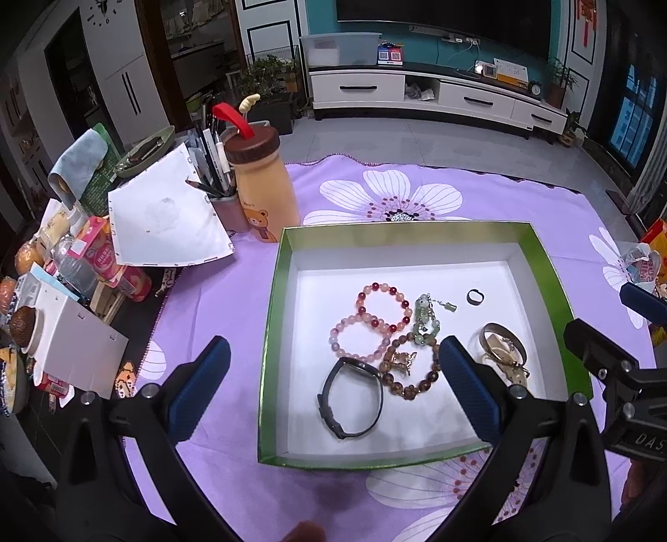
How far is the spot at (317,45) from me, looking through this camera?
114.2 centimeters.

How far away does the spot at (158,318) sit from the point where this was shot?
26.6 centimeters.

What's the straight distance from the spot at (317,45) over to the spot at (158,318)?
166.3 centimeters.

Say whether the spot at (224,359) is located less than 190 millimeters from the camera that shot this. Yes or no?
Yes.

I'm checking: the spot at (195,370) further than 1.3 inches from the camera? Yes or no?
Yes.

